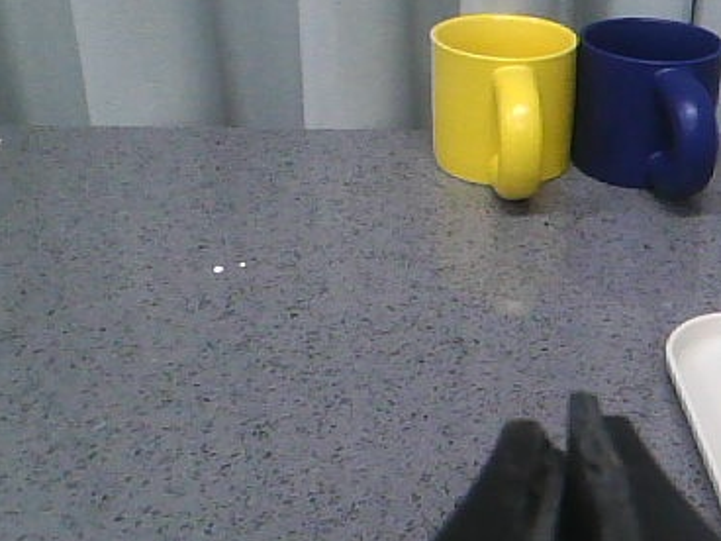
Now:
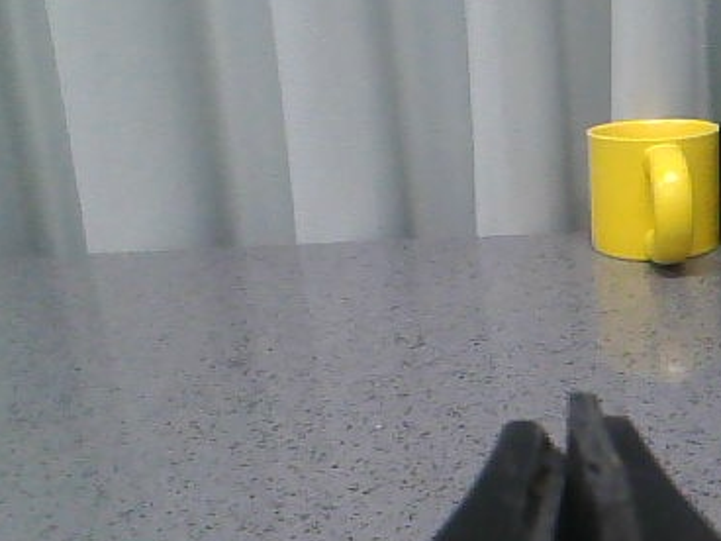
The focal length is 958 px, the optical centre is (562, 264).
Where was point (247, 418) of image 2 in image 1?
[18, 433]
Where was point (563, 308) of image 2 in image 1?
[394, 260]
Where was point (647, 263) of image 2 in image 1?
[491, 191]
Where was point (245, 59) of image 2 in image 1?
out of view
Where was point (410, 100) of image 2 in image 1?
out of view
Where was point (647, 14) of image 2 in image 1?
out of view
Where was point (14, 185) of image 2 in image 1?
out of view
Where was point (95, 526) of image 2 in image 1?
out of view
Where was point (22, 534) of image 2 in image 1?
out of view
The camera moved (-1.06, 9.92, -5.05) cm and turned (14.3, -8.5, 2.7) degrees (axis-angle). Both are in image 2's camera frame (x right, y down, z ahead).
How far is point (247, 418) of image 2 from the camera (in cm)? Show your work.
In image 1: (18, 433)
Lens distortion: small
With the camera's turn undone = (18, 433) rotated by (-14.3, 8.5, -2.7) degrees = (173, 698)
Parallax in y = 698 - 418 = 280 px
Pixels from centre = 698 - 264 = 434 px
Depth = (focal length * move down - pixels from centre * move ahead) / parallax = (958 * 9.92 - 434 * (-5.05)) / 280 = (9503.36 - (-2191.7)) / 280 = 11695.06 / 280 = 41.8 cm
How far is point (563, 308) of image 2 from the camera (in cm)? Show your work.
In image 1: (394, 260)
Lens distortion: small
With the camera's turn undone = (394, 260) rotated by (-14.3, 8.5, -2.7) degrees = (541, 507)
Parallax in y = 507 - 308 = 199 px
Pixels from centre = 507 - 264 = 243 px
Depth = (focal length * move down - pixels from centre * move ahead) / parallax = (958 * 9.92 - 243 * (-5.05)) / 199 = (9503.36 - (-1227.15)) / 199 = 10730.51 / 199 = 53.9 cm
